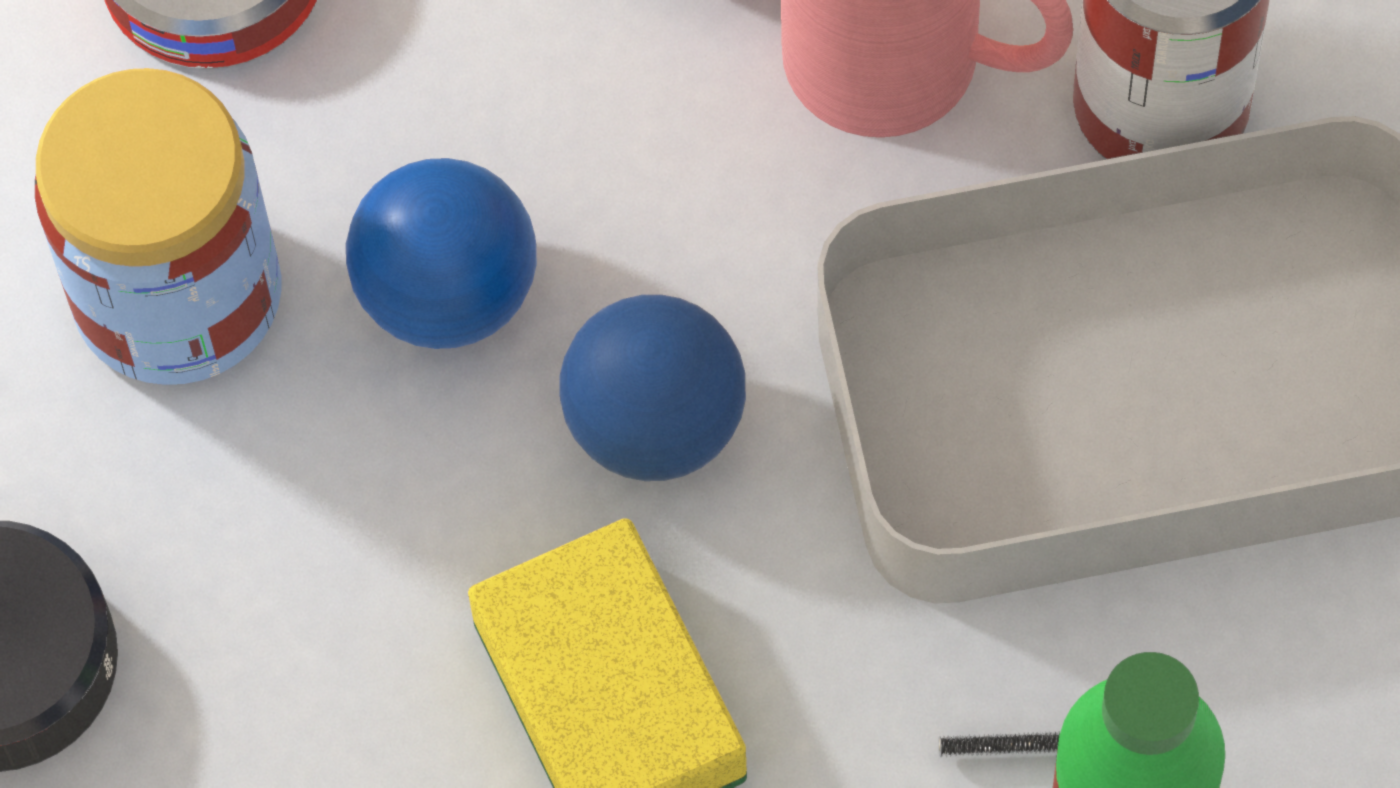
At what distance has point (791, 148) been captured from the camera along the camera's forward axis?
180.0 cm

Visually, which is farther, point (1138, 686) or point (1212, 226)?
point (1212, 226)

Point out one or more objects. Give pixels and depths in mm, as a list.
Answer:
- bolt (998, 744): 1692 mm
- jar (157, 226): 1668 mm

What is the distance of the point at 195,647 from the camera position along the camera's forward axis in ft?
5.663

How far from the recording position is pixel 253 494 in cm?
174.9

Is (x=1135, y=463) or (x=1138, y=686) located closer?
(x=1138, y=686)

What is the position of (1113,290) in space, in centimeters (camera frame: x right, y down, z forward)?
(15.1, -3.8, 177.0)

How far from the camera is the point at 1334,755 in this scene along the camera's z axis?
1699 mm

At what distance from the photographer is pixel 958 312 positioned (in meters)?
1.768

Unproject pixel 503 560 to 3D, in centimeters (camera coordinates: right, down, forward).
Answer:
(-7.0, 6.0, 173.7)

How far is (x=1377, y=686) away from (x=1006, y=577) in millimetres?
136

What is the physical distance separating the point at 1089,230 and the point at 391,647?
29.9 centimetres

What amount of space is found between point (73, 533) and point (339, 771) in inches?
5.30

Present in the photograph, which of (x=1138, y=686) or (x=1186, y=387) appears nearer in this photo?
(x=1138, y=686)

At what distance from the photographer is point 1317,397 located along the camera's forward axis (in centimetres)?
175.1

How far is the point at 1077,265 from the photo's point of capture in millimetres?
1775

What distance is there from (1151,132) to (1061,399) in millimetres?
102

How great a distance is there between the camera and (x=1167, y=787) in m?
1.552
